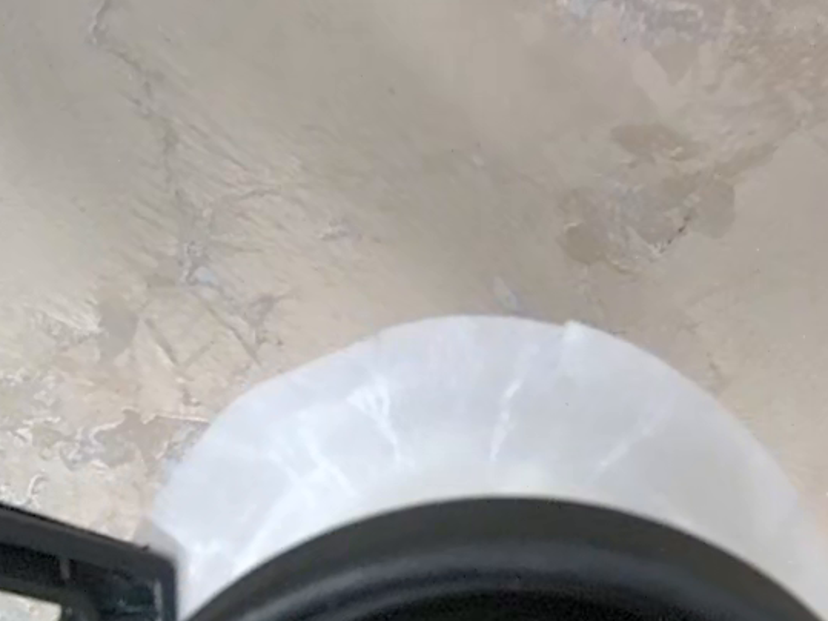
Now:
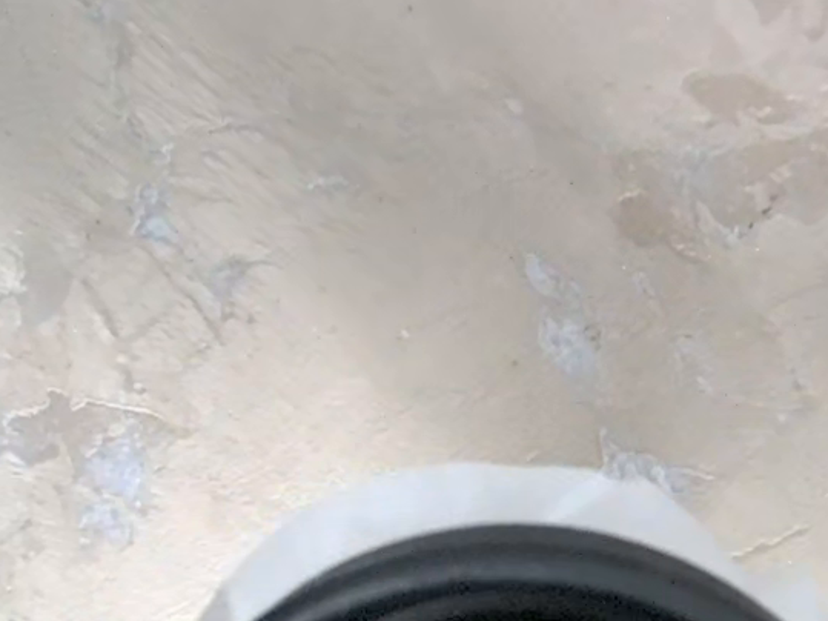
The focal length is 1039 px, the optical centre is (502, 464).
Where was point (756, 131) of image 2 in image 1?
[670, 167]
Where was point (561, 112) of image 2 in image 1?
[515, 163]
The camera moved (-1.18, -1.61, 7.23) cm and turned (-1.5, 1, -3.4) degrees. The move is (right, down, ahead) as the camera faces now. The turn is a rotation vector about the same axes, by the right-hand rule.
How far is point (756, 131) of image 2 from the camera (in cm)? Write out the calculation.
In image 1: (670, 167)
Lens distortion: small, but non-square pixels can throw off triangulation
Depth ≈ 28.0 cm
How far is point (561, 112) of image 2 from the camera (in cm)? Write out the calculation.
In image 1: (515, 163)
Lens distortion: small, but non-square pixels can throw off triangulation
Depth ≈ 28.2 cm
